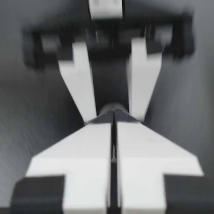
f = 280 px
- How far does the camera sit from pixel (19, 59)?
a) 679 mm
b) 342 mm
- b)
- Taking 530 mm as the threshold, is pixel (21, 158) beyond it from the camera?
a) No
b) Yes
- a)
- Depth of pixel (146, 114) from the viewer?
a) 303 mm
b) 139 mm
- a)
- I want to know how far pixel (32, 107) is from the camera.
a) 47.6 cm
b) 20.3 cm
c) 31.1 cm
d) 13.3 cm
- c)
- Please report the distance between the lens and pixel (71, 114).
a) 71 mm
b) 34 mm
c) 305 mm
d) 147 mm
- c)
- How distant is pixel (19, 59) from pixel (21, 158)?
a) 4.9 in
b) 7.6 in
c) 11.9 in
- a)
